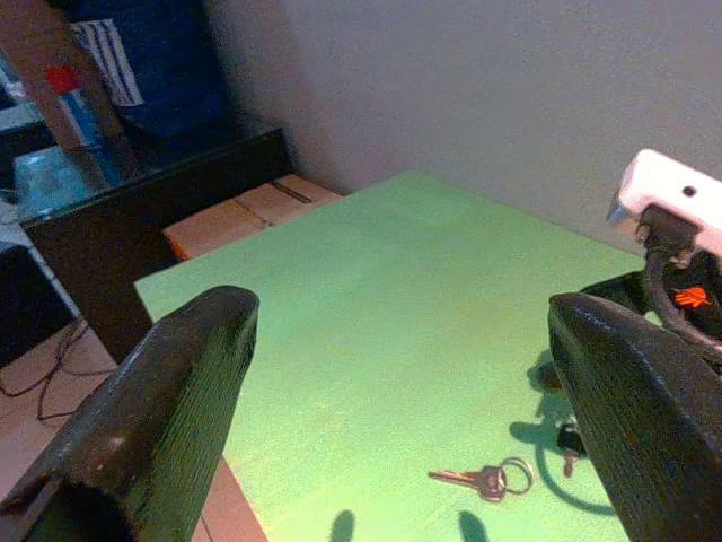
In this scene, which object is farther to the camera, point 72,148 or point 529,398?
point 72,148

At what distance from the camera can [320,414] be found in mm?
369

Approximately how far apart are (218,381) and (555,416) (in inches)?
12.92

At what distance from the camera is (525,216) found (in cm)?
58.1

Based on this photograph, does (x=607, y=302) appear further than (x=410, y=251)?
No

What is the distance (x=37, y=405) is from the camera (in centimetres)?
113.8

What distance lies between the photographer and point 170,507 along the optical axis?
2.59 inches

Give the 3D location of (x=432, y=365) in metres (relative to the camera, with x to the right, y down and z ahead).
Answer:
(0.059, 0.080, 0.399)

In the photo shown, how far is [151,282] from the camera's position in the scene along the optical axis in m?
0.56

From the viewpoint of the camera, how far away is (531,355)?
39.5 cm

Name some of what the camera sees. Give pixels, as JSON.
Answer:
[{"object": "small ring", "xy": [528, 466]}]

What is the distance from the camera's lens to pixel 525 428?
33.9 centimetres

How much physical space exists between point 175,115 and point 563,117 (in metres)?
0.86

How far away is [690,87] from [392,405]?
36.5 cm

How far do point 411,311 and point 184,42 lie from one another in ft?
2.88

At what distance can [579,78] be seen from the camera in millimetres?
452

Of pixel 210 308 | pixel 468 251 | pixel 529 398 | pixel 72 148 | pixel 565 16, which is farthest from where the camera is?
pixel 72 148

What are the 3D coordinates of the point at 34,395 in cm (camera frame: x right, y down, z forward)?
(-84.7, 31.3, 116.8)
